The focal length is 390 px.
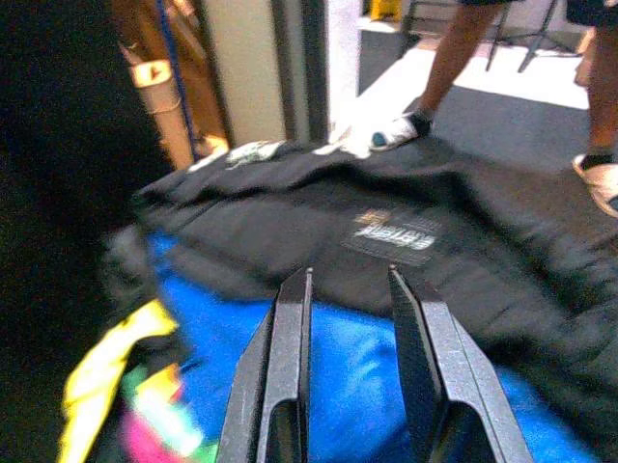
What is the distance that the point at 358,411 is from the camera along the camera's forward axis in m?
0.12

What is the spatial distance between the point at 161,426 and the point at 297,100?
0.92 meters

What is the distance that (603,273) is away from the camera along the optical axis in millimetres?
163

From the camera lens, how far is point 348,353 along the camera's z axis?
0.467 feet

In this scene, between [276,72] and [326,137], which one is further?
[326,137]

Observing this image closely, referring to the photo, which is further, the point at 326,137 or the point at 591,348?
the point at 326,137

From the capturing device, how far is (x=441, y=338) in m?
0.08

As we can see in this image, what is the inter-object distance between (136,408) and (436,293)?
0.623 ft

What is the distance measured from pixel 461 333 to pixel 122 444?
20.5 centimetres

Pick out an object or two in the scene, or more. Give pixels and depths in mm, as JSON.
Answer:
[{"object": "black garment", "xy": [415, 242], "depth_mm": 178}, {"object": "blue cloth", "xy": [337, 371], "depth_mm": 136}]

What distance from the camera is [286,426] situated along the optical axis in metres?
0.07

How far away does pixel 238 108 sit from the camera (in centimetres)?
105.2

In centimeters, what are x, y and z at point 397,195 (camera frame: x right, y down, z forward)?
(4.6, -1.8, 20.0)

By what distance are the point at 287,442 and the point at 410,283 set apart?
0.05m

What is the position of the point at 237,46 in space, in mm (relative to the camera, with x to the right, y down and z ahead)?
(-173, -444, 936)

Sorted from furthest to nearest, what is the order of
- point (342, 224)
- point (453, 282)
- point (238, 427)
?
1. point (342, 224)
2. point (453, 282)
3. point (238, 427)

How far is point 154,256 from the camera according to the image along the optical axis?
24.6 centimetres

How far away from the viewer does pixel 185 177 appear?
283mm
